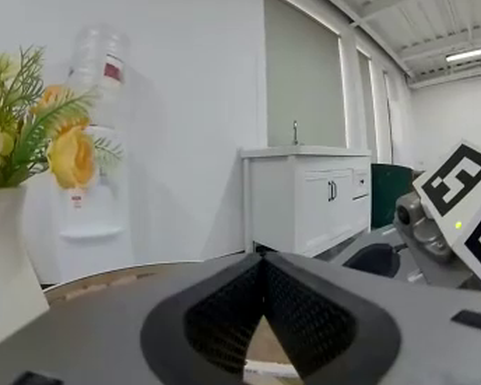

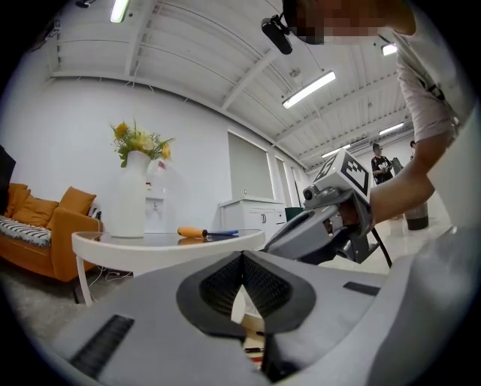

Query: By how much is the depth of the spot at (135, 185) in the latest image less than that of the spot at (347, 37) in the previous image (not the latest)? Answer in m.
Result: 2.00
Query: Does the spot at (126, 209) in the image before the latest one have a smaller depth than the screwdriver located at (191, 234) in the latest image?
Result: no
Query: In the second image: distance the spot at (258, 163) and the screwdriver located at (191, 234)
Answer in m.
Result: 2.82
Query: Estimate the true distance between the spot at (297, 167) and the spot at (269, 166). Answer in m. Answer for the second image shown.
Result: 2.27
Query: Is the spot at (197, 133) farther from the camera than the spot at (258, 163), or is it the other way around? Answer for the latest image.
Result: spot at (258, 163)
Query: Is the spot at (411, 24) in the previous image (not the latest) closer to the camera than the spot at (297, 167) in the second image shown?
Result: yes
